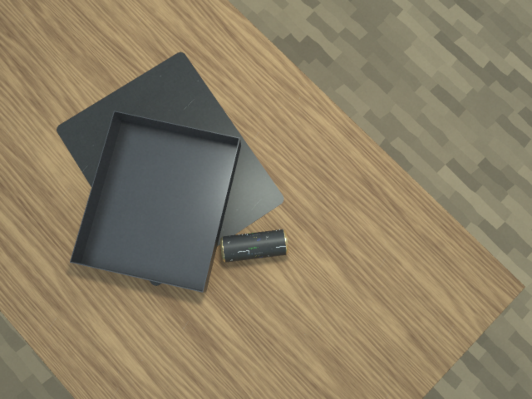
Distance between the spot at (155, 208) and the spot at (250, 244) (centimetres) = 22.4
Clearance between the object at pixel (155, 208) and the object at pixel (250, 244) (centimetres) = 0.6
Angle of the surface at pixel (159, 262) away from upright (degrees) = 90
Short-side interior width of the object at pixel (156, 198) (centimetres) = 26.6
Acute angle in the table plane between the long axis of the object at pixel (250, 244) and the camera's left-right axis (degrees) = 7
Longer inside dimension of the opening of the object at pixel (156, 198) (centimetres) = 31.7
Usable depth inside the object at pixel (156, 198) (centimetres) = 5.5
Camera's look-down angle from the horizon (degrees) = 80
